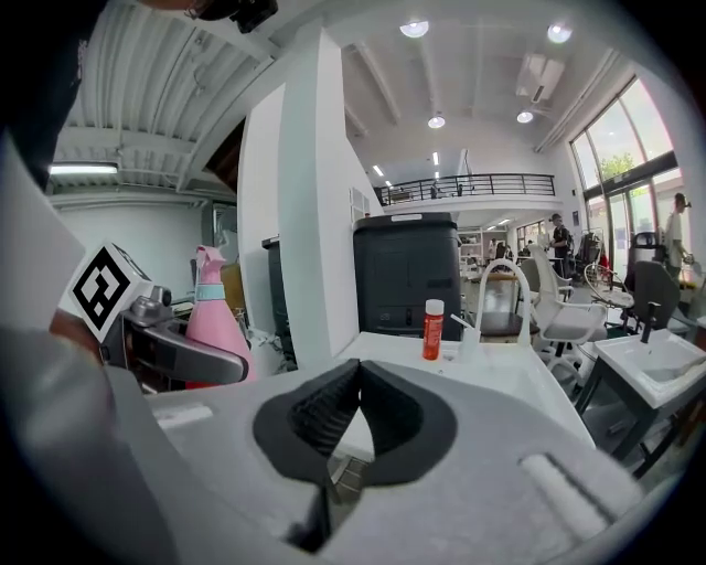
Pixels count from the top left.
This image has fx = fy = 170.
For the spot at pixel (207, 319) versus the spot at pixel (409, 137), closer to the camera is the spot at pixel (207, 319).
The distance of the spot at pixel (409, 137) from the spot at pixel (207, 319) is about 628 centimeters.
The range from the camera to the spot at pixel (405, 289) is 76 centimeters.
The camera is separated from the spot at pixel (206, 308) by 13 centimeters.
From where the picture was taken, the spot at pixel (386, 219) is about 69 centimeters away.
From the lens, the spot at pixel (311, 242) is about 56 centimeters away.
